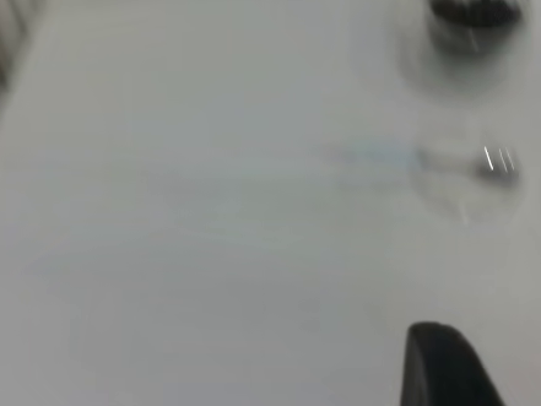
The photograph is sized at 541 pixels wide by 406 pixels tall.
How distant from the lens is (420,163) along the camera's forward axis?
636mm

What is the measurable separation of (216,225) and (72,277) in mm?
120

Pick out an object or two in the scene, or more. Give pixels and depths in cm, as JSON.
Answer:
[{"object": "bench", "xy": [203, 264], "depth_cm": 58.8}]

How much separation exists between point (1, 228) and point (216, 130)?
19.8 centimetres

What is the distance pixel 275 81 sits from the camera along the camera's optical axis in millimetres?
684

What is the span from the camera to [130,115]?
2.181ft

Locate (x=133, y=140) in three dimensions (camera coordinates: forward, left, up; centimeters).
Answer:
(65.0, 12.0, 5.5)

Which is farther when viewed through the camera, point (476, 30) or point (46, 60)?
point (46, 60)

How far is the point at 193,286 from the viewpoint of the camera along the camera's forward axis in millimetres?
578

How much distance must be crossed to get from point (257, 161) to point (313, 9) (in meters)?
0.185

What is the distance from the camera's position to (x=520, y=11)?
0.631 m

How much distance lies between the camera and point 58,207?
0.615 meters

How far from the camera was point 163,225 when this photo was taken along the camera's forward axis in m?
0.606

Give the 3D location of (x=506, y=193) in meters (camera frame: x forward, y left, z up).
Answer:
(0.620, -0.190, 0.008)

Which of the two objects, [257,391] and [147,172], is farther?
[147,172]

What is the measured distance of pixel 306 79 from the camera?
2.248 feet

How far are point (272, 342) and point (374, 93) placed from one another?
0.824 ft

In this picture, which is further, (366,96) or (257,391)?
(366,96)
